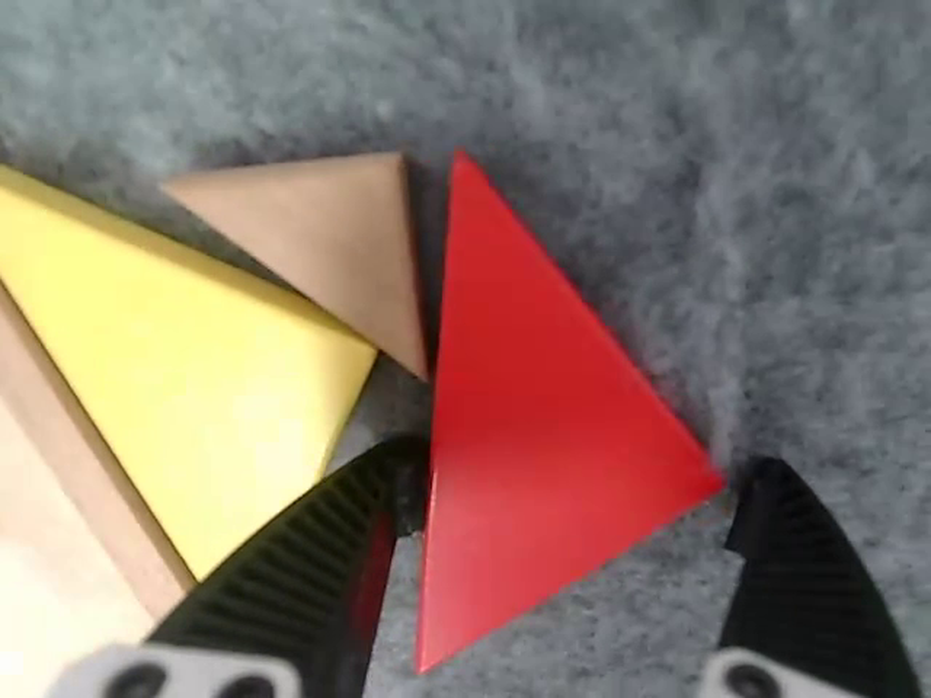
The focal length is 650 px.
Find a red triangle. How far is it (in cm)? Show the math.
Location: (530, 407)
Opposite edges: (433, 411), (687, 427)
Apparent size = sqrt((687 - 433)**2 + (427 - 411)**2) = 255 px
Real size ~ 4.3 cm
Distance = focal length * real size / apparent size = 650 * 4.3 / 255 = 11.0 cm
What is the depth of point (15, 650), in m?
0.140
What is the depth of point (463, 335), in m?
0.102
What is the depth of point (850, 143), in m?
0.096
